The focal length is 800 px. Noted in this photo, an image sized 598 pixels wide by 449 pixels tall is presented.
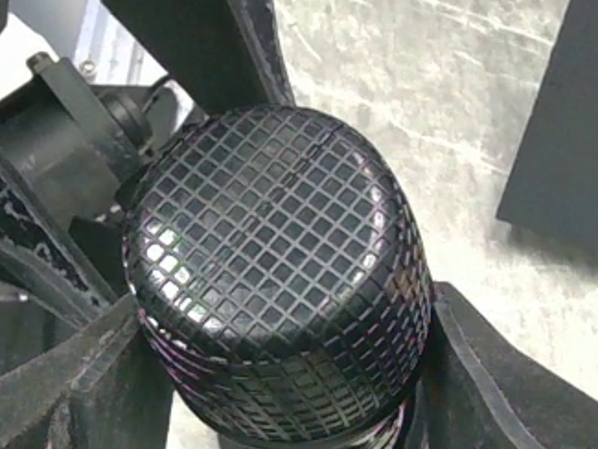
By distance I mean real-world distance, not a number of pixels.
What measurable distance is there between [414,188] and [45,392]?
423 mm

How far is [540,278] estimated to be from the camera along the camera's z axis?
0.47m

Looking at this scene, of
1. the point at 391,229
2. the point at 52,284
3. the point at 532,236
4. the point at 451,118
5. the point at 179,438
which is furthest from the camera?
the point at 451,118

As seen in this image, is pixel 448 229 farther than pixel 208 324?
Yes

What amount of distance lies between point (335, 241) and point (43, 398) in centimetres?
3.8

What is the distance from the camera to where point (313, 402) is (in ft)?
0.35

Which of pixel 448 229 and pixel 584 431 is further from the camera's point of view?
pixel 448 229

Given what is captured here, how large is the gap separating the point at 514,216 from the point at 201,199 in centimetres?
37.3

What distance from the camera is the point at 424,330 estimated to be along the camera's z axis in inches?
4.88

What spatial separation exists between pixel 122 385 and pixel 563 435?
0.190 feet

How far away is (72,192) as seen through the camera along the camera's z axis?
374 millimetres

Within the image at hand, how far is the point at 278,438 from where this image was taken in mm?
116

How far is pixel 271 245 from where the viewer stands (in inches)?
3.91

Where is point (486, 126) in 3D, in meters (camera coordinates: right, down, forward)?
(0.122, -0.064, 0.514)

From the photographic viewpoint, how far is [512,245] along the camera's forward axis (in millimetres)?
481

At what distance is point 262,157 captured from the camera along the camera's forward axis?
0.11m

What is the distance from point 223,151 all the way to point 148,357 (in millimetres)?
36

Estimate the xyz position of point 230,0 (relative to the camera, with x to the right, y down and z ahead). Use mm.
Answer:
(-14, -48, 170)

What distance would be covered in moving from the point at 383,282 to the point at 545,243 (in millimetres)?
405

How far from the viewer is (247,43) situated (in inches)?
6.93

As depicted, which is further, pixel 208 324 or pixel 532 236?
pixel 532 236

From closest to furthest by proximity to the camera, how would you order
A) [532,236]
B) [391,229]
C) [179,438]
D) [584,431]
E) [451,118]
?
[584,431] < [391,229] < [179,438] < [532,236] < [451,118]

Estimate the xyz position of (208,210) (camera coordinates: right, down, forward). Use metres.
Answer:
(-0.011, -0.002, 0.103)
